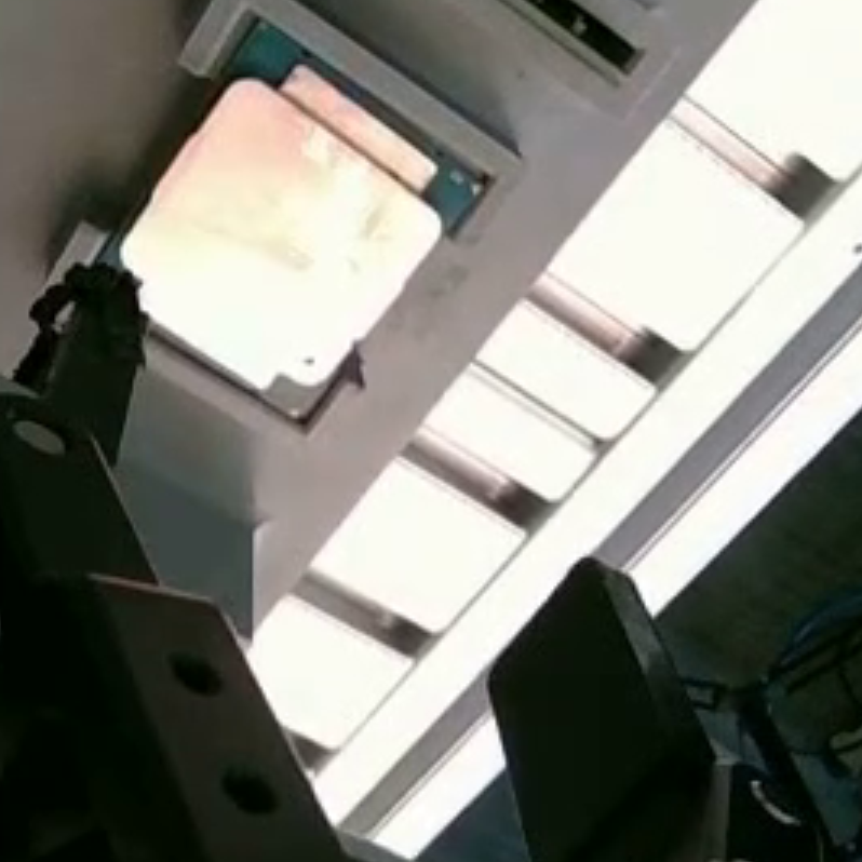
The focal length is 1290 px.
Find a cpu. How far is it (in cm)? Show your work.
Pixel: (280, 231)
Opposite edges: (192, 352), (347, 144)
Size in the image = √((347 − 192)² + (352 − 144)²) = 259 px
Actual size ≈ 4.4 cm
Distance = focal length × actual size ÷ size in the image = 1290 × 4.4 ÷ 259 = 21.9 cm
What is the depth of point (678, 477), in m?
0.26
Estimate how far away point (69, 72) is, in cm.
21.2
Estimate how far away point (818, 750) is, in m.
1.33
